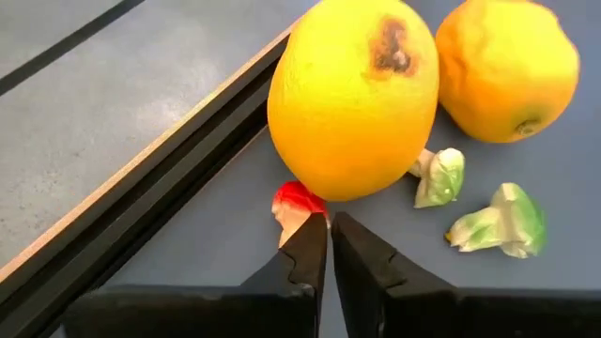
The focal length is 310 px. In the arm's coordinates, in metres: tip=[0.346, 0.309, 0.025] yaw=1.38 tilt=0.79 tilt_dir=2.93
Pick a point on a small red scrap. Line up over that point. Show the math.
Small red scrap: pixel (296, 199)
Spot straight below the gripper: (324, 243)
Offset right in the image ~ -0.013 m
Offset up in the image ~ 0.016 m
Image right, in the arm's axes = (cos(yaw), sin(yaw)) = (cos(1.38), sin(1.38)) = (0.190, 0.982)
Image up, in the arm's axes = (-sin(yaw), cos(yaw)) = (-0.982, 0.190)
Move = offset right * image right + offset up * image up = -0.013 * (0.190, 0.982) + 0.016 * (-0.982, 0.190) = (-0.018, -0.010) m
New position = tip + move = (0.346, 0.309) + (-0.018, -0.010) = (0.328, 0.299) m
Distance to move = sqrt((-0.018)**2 + (-0.010)**2) = 0.021 m
Lined up before moving (within 0.02 m)? 0.021 >= 0.02, so no
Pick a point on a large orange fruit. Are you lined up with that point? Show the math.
Large orange fruit: pixel (352, 94)
Spot straight below the gripper: (324, 243)
Offset right in the image ~ 0.005 m
Offset up in the image ~ 0.034 m
Image right, in the arm's axes = (cos(yaw), sin(yaw)) = (cos(1.38), sin(1.38)) = (0.190, 0.982)
Image up, in the arm's axes = (-sin(yaw), cos(yaw)) = (-0.982, 0.190)
Move = offset right * image right + offset up * image up = 0.005 * (0.190, 0.982) + 0.034 * (-0.982, 0.190) = (-0.032, 0.011) m
New position = tip + move = (0.346, 0.309) + (-0.032, 0.011) = (0.314, 0.320) m
Distance to move = sqrt((-0.032)**2 + 0.011**2) = 0.034 m
Lined up (within 0.02 m)? 0.034 >= 0.02, so no
